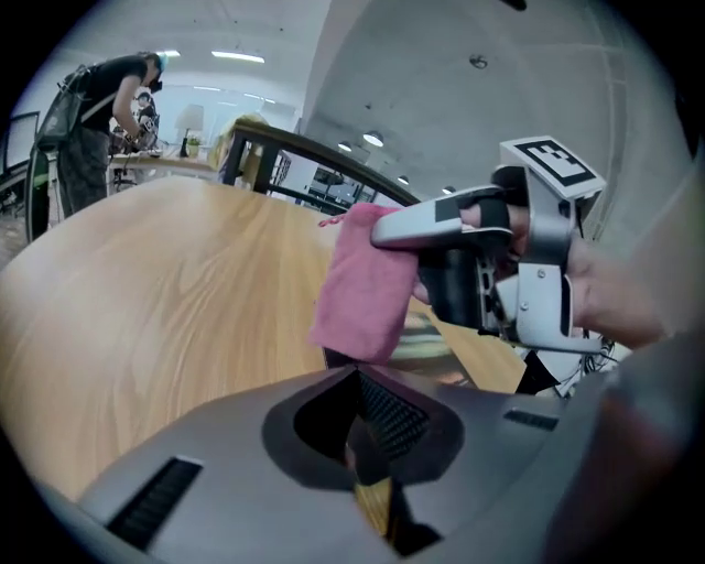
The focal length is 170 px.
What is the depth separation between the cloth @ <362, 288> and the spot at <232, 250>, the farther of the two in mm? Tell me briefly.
Depth difference is 77 millimeters.
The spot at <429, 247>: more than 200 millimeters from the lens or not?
No.
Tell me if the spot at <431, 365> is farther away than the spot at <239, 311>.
Yes.
